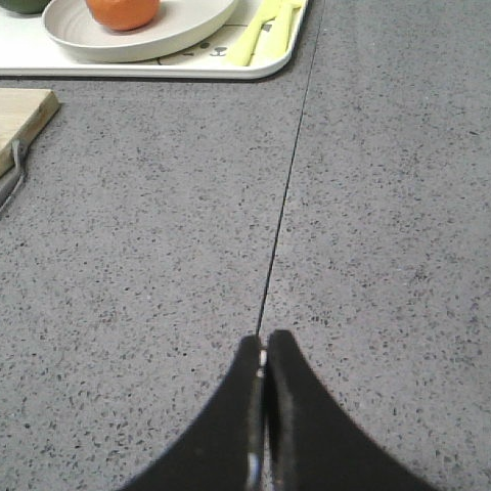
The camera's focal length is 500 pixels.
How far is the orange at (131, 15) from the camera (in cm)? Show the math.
Actual span ≈ 5.9 cm
Opposite edges: (92, 15), (154, 15)
Span in pixels = 154 − 92 = 62 px
Depth = focal length × actual span / span in pixels = 500 × 5.9 / 62 = 47.6 cm
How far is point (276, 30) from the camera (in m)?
0.47
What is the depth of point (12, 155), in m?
0.39
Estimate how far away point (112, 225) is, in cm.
33.5
